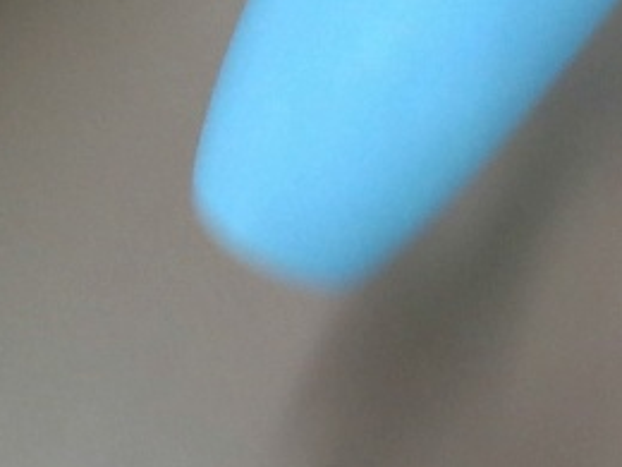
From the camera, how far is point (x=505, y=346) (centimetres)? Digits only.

52.2

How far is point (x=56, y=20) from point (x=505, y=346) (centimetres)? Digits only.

32.2

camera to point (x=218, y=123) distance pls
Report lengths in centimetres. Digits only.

30.1

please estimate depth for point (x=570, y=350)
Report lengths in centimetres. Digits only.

52.5

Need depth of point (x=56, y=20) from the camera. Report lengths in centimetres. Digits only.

57.5

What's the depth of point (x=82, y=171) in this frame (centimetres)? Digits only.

53.7

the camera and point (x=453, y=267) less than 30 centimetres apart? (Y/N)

N

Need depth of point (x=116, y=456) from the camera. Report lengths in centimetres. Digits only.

47.6

